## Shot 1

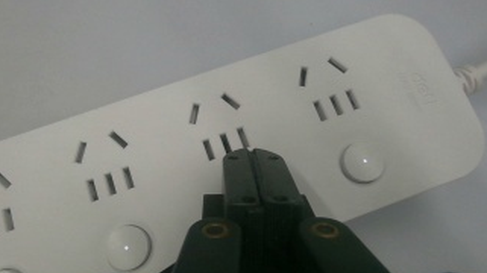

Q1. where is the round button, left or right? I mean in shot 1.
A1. Left

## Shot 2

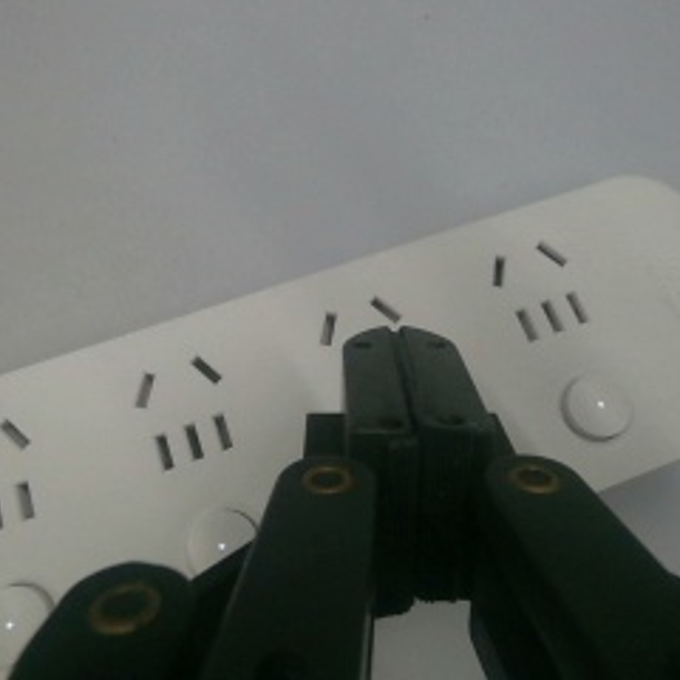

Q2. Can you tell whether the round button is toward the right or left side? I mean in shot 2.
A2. Right

